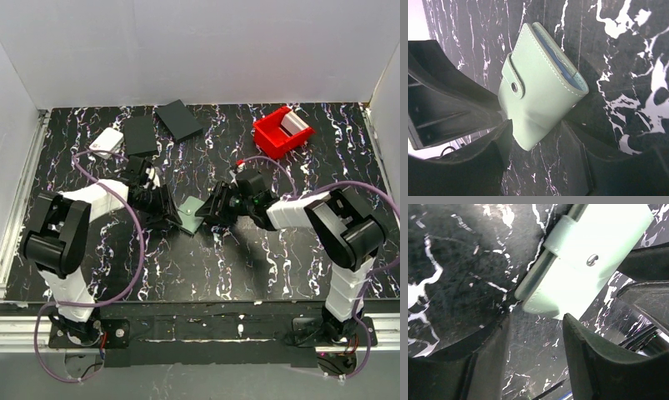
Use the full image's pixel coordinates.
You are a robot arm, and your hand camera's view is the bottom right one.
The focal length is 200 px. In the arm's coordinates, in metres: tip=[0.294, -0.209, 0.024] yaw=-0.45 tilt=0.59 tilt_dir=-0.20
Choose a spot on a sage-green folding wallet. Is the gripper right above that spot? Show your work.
Sage-green folding wallet: pixel (586, 248)
Spot straight below the gripper: (535, 315)
Gap right in the image ≈ 0.035 m
Gap up in the image ≈ 0.049 m
Image right, in the arm's axes = (cos(yaw), sin(yaw)) = (cos(-0.45), sin(-0.45)) = (0.900, -0.435)
Image up, in the arm's axes = (-sin(yaw), cos(yaw)) = (0.435, 0.900)
Move = gap right × image right + gap up × image up = 0.035 × (0.900, -0.435) + 0.049 × (0.435, 0.900) = (0.053, 0.029) m
Target = tip + move = (0.294, -0.209) + (0.053, 0.029) = (0.347, -0.180) m
Distance to move = √(0.053² + 0.029²) = 0.060 m
Lined up (within 0.02 m)? 0.060 ≥ 0.02, so no
